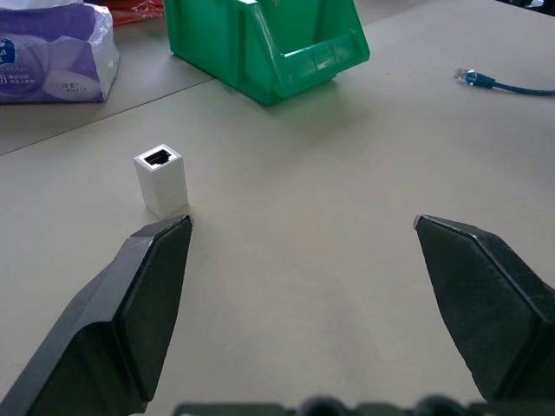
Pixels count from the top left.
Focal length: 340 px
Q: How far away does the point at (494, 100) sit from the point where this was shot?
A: Approximately 35.1 centimeters.
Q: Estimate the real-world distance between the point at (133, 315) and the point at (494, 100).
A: Approximately 40.6 centimeters.
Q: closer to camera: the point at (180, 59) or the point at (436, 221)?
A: The point at (436, 221).
